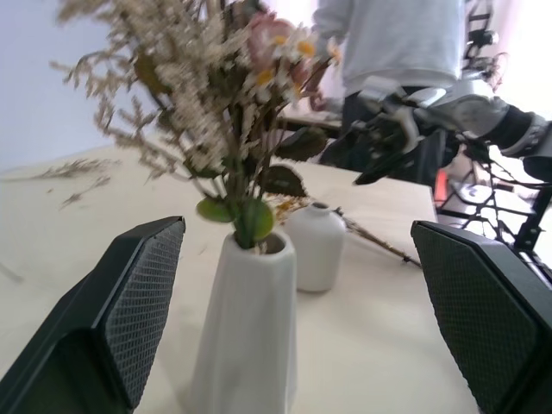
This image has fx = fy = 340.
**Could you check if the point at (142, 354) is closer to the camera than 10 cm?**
Yes.

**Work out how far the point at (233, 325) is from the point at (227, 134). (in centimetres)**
~11.2 cm.

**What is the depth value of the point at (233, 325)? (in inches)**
~7.9 in.

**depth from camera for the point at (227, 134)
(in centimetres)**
~16.1 cm.

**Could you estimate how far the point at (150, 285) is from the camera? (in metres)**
~0.075 m.

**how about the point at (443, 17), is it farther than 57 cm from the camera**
Yes.

